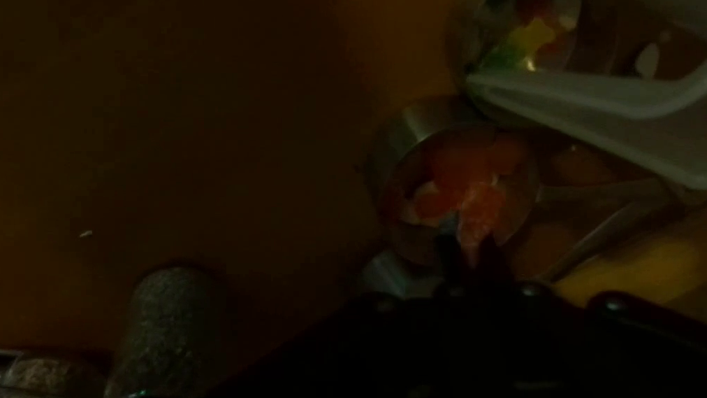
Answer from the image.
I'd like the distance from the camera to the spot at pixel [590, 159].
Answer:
About 255 millimetres
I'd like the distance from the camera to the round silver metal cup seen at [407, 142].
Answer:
About 213 millimetres
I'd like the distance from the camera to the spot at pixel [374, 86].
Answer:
About 217 millimetres
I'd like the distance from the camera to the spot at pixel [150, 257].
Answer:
About 244 millimetres
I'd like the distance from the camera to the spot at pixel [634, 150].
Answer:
About 139 millimetres
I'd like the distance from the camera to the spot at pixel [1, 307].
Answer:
About 246 millimetres
